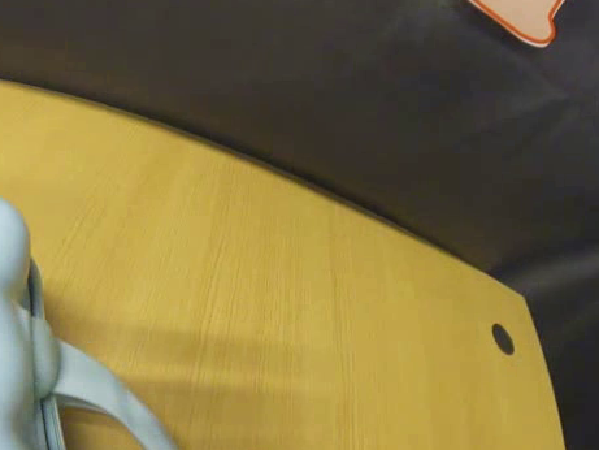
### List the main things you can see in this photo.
Wooden tabletop, dark backdrop, pale blue-grey curved object, orange-edged shape

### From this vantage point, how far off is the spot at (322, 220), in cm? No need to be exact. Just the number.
48

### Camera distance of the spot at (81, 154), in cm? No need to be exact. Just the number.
37

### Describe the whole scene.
A yellowish-brown wood-grain tabletop with a dark round spot near its right corner fills much of the view. Behind it is a dark, slightly wrinkled surface with part of a pale, orange-outlined shape at the top. A smooth, pale blue-grey object with a curved arm reaches in from the lower left.

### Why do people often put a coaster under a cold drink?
It keeps moisture from the glass from marking the furniture.

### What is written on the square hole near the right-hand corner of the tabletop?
Nothing; the dark spot is round.

